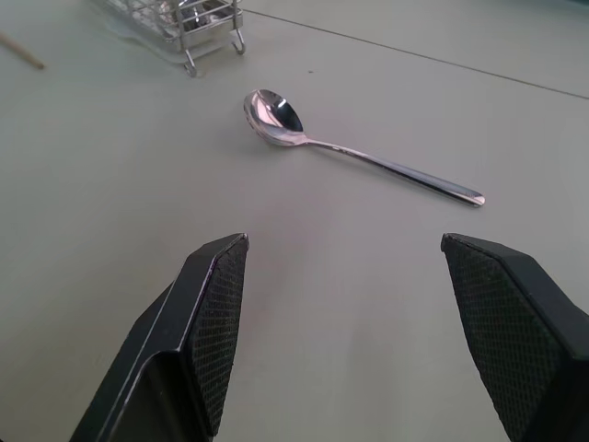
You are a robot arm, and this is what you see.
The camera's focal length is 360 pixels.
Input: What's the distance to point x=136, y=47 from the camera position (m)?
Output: 0.337 metres
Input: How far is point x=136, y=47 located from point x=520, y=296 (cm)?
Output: 37.3 centimetres
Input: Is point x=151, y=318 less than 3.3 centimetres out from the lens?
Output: no
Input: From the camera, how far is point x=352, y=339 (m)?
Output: 0.155 metres
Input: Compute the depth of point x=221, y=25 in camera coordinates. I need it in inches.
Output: 13.0 inches
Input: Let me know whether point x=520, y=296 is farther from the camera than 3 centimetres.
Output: yes
